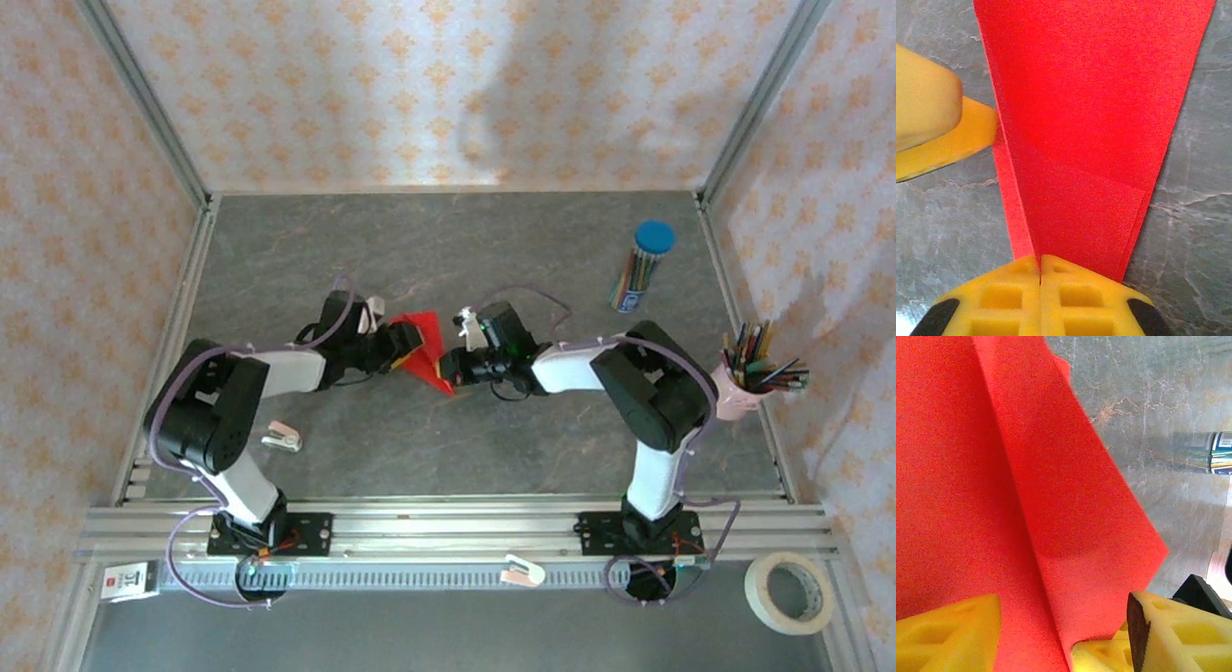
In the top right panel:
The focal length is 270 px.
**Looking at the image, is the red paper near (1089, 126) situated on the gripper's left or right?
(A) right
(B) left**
(A) right

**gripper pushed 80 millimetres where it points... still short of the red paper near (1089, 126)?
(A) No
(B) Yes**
(A) No

